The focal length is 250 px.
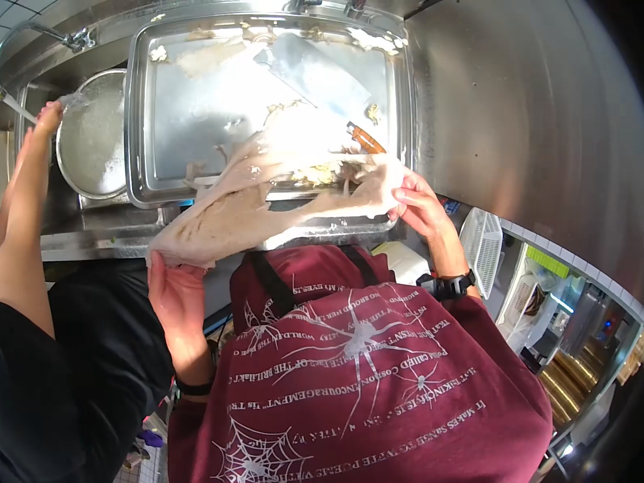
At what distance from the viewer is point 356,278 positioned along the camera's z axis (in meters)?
0.41

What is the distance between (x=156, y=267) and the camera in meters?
0.24

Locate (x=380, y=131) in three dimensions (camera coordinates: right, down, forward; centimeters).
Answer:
(13.3, -23.5, 48.8)

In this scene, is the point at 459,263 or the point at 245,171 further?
the point at 245,171

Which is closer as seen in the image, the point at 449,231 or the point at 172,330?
the point at 172,330

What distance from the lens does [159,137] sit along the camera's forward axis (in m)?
0.36

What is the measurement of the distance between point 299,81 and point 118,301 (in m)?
0.53

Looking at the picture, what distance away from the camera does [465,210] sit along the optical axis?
1.24 meters

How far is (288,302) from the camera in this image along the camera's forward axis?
1.219ft

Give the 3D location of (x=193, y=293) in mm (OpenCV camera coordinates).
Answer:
(-169, 71, 293)

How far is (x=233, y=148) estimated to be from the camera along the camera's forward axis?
0.41 m

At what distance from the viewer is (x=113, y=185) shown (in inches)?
19.05

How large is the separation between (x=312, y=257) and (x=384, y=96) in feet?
1.25

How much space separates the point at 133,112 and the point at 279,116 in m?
0.28

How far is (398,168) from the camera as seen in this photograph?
35.5 centimetres

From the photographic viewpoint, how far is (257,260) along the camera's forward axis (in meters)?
0.48

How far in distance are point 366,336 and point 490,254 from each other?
1441 millimetres

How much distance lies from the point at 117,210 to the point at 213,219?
0.62 meters

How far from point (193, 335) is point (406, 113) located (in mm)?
576

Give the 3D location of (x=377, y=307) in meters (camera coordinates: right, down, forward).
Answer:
(0.070, 0.081, 0.294)
